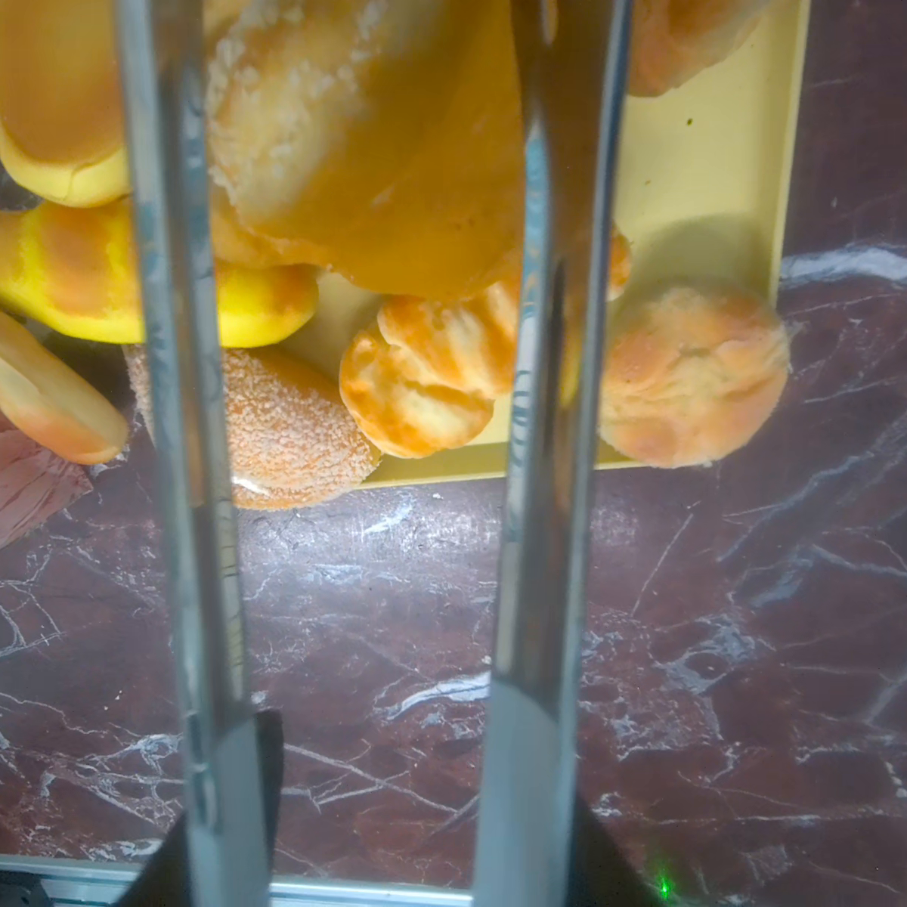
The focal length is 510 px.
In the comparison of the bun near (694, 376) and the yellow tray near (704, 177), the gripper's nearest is the bun.
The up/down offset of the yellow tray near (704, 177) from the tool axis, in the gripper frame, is 8.7 cm up.
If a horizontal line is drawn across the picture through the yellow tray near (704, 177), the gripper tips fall below it.
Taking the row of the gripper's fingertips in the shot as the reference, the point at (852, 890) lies below it.
